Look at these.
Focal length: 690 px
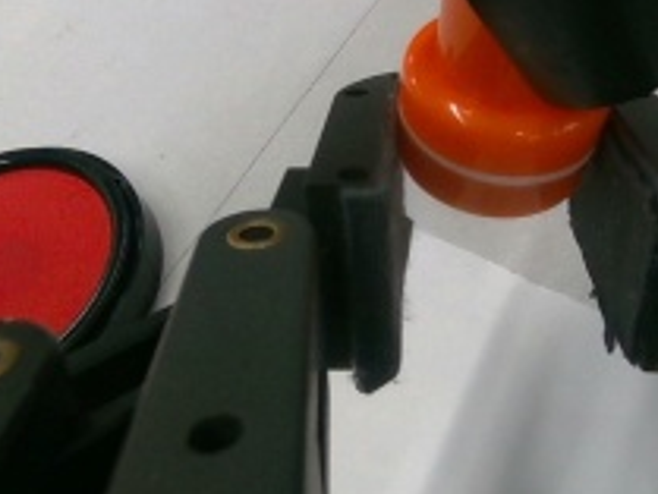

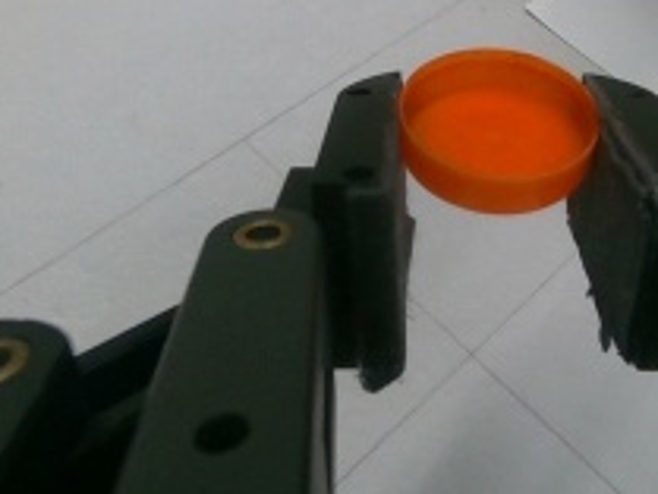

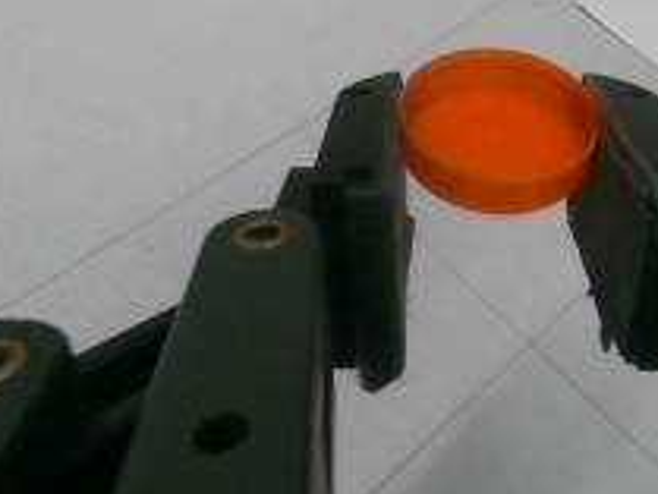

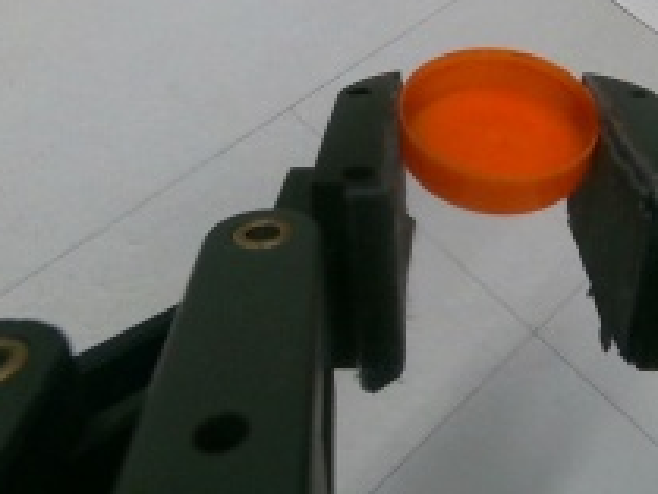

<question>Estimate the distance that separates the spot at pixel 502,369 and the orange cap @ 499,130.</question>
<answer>67 mm</answer>
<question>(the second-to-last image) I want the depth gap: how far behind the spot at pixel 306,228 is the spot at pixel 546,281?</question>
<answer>89 mm</answer>
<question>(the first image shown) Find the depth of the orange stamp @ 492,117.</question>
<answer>77 mm</answer>
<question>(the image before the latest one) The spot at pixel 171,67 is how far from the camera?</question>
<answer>220 mm</answer>
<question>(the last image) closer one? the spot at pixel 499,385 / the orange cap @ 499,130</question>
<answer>The orange cap @ 499,130</answer>
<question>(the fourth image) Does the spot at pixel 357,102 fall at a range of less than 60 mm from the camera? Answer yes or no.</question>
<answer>No</answer>
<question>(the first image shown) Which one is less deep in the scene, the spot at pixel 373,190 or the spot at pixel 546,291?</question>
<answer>The spot at pixel 373,190</answer>
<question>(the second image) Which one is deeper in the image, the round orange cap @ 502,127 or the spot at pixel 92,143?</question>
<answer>The spot at pixel 92,143</answer>
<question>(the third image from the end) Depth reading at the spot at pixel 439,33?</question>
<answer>222 mm</answer>
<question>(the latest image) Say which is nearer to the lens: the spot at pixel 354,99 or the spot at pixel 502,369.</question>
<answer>The spot at pixel 354,99</answer>
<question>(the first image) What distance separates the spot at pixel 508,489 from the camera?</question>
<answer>135 mm</answer>
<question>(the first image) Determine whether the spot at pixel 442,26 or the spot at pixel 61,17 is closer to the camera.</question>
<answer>The spot at pixel 442,26</answer>
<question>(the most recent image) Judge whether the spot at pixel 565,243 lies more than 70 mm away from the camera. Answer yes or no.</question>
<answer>Yes</answer>
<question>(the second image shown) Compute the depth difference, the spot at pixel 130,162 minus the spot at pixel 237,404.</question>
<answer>145 mm</answer>
